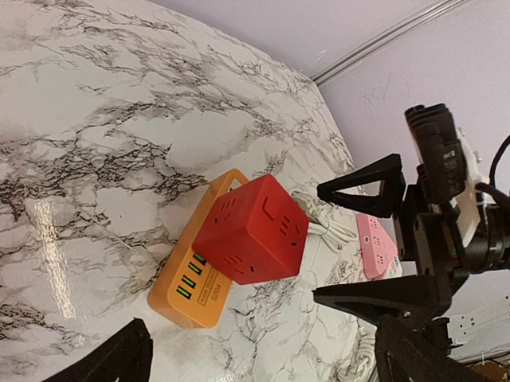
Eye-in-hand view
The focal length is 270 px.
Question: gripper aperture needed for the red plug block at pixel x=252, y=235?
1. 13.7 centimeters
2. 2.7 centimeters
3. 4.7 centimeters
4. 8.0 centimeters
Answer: 4

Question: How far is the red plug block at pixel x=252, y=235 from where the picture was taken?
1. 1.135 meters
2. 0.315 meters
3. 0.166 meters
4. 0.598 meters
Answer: 3

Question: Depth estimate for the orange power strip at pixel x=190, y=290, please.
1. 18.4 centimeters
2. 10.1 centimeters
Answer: 1

